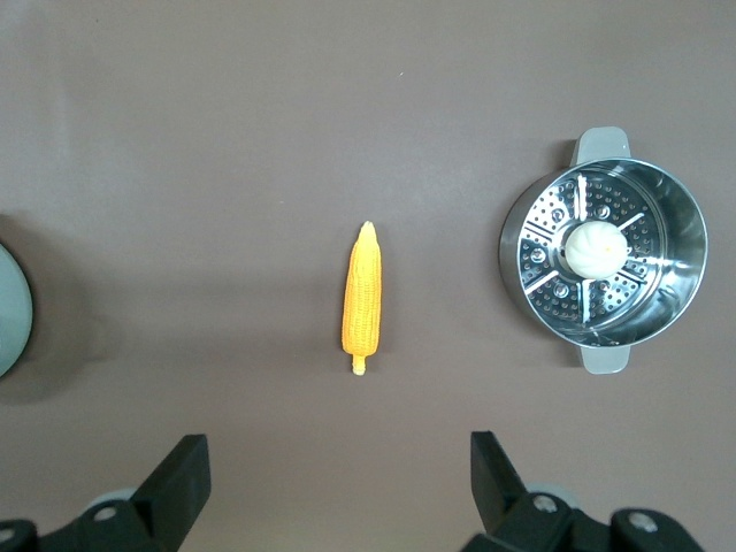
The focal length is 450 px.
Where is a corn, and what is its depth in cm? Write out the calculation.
Location: (361, 315)
Edge pixels: (358, 374), (366, 222)
Apparent span = sqrt((366 - 358)**2 + (374 - 222)**2) = 152 px
Actual span ~ 21.1 cm
Depth = focal length * actual span / apparent span = 450 * 21.1 / 152 = 62.5 cm
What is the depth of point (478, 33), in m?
0.587
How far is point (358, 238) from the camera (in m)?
0.621
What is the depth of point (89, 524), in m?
0.099
